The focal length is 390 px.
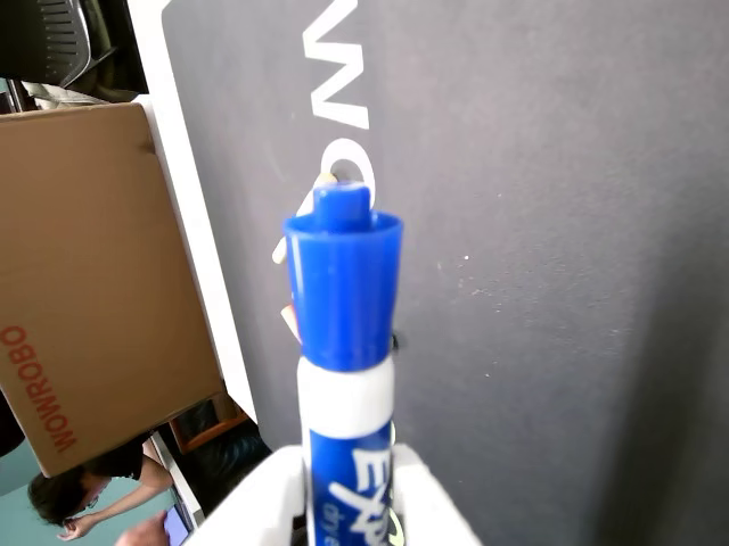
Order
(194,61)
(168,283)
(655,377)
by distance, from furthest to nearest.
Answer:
1. (168,283)
2. (194,61)
3. (655,377)

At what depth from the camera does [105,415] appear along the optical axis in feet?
1.58

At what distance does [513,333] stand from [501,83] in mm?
80

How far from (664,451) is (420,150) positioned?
0.12m

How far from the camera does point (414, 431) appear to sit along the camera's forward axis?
7.89 inches

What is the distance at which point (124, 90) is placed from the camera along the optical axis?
3.759 ft

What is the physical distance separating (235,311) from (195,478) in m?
1.63

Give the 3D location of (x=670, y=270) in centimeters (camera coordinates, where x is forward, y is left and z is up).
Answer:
(9.7, -7.5, 0.2)

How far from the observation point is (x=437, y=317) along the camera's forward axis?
0.16 metres

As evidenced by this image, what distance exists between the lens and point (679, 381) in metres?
0.10

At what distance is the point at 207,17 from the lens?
0.23 m

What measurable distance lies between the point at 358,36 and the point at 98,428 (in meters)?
0.53

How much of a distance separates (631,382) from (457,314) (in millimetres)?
60

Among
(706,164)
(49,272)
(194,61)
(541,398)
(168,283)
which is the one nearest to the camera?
(706,164)

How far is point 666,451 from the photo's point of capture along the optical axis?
0.359 feet

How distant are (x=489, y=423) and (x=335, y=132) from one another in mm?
140

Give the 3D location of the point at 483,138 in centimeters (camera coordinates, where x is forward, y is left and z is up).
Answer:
(12.4, -3.8, 4.4)

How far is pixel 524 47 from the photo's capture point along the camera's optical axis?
0.351 ft

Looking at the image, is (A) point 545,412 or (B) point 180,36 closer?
(A) point 545,412

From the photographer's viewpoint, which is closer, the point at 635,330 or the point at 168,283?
the point at 635,330

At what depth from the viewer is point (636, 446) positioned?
11.6 cm

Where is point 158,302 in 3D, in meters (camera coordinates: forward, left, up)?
(0.494, 0.253, -0.029)

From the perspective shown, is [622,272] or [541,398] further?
[541,398]
